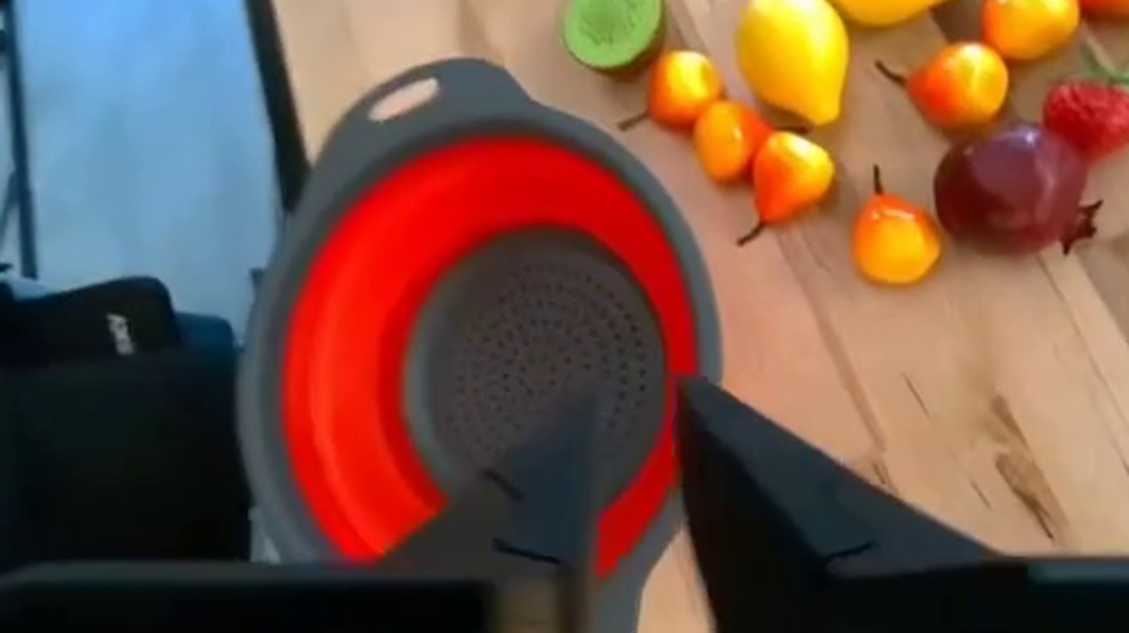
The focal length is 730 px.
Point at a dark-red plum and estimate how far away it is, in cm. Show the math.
Location: (1010, 185)
Endpoints: (1011, 127), (1019, 253)
Apparent span = √((1019 − 1011)² + (253 − 127)²) = 126 px
Real span ≈ 4.3 cm
Depth = focal length × real span ÷ apparent span = 730 × 4.3 ÷ 126 = 24.9 cm
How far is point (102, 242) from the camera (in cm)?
182.8
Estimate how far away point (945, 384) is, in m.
0.275
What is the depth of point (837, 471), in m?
0.074
